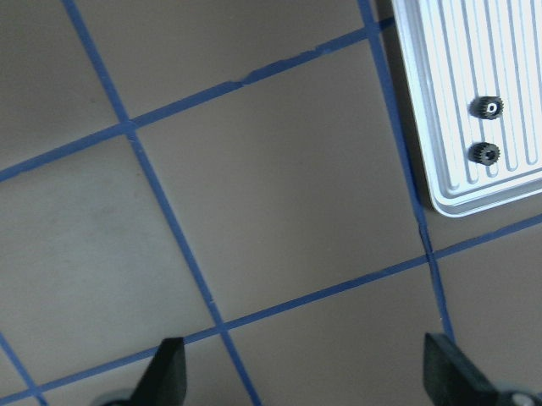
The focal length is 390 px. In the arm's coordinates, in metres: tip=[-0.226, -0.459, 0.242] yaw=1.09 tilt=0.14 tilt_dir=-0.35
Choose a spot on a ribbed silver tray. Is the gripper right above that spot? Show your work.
Ribbed silver tray: pixel (441, 127)
Where the gripper would land: (280, 200)
Gap right in the picture ~ 0.158 m
Gap up in the picture ~ 0.070 m
Picture right, in the arm's axes = (cos(yaw), sin(yaw)) = (cos(1.09), sin(1.09)) = (0.462, 0.887)
Picture up, in the arm's axes = (-sin(yaw), cos(yaw)) = (-0.887, 0.462)
Move = gap right * picture right + gap up * picture up = 0.158 * (0.462, 0.887) + 0.070 * (-0.887, 0.462) = (0.011, 0.172) m
Target = tip + move = (-0.226, -0.459) + (0.011, 0.172) = (-0.215, -0.287) m
Distance to move = sqrt(0.011**2 + 0.172**2) = 0.172 m
Lined up (within 0.02 m)? 0.172 >= 0.02, so no
